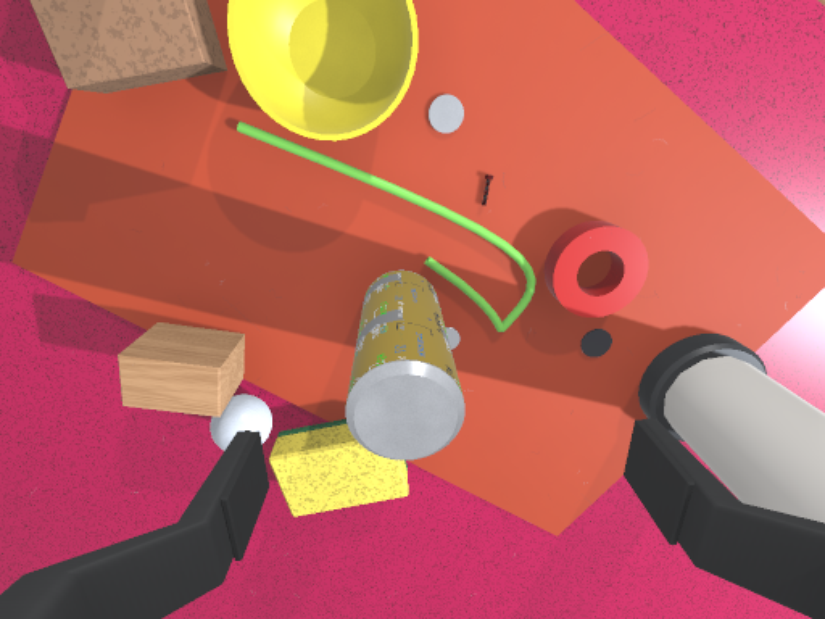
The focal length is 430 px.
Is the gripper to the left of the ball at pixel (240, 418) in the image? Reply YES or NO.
NO.
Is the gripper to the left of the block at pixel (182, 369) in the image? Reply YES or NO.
NO.
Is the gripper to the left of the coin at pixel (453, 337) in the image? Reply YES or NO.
YES.
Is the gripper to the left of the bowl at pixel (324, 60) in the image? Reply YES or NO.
NO.
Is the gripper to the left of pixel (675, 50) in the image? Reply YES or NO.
YES.
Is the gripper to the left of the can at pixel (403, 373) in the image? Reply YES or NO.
NO.
